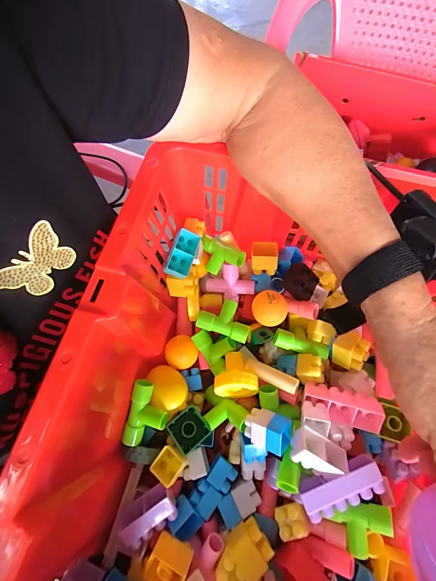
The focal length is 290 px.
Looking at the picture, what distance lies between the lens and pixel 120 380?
29.1 centimetres

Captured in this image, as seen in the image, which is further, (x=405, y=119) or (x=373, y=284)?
(x=405, y=119)

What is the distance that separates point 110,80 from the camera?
15.3 centimetres

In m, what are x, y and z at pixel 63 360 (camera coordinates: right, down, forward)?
(-0.101, 0.044, 0.196)

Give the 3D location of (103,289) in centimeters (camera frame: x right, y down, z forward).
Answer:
(-8.4, -0.2, 21.4)

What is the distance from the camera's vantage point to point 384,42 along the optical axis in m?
0.511

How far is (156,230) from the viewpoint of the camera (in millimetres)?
270

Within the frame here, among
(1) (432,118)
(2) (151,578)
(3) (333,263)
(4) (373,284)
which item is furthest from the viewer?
(1) (432,118)

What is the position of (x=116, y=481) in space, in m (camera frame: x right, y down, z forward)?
(-0.092, 0.172, 0.280)

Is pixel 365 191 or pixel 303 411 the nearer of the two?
pixel 365 191

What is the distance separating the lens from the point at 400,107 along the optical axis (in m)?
0.484

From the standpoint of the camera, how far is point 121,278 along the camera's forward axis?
21.7cm

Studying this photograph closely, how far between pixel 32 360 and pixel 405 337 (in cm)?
27.2

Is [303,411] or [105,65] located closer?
[105,65]

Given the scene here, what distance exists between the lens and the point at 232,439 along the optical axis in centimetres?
31.6

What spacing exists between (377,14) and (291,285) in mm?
564

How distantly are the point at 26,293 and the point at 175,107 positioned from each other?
0.172 meters

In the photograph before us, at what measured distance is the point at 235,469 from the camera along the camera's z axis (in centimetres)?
29.6

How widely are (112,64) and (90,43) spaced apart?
1.3cm

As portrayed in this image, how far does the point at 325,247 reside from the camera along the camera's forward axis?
205 millimetres

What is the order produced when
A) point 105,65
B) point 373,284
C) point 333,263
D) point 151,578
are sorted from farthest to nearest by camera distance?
point 151,578 → point 333,263 → point 373,284 → point 105,65

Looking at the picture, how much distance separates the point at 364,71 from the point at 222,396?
55.5 cm

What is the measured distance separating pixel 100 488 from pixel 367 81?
2.206 ft
